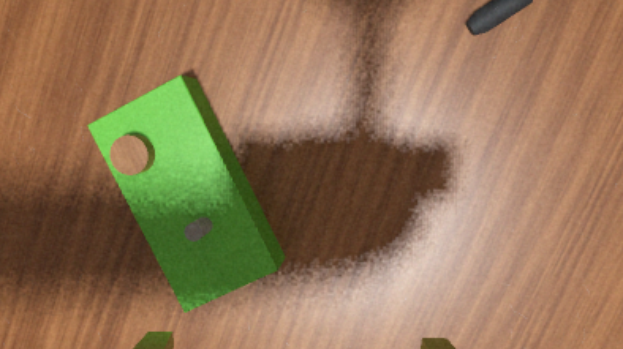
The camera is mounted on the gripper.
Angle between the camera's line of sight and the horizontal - 83°
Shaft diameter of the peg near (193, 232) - 1 centimetre
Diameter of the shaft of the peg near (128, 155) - 2 centimetres
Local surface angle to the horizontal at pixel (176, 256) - 0°
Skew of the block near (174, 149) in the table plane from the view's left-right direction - 64°
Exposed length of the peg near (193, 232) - 2 centimetres
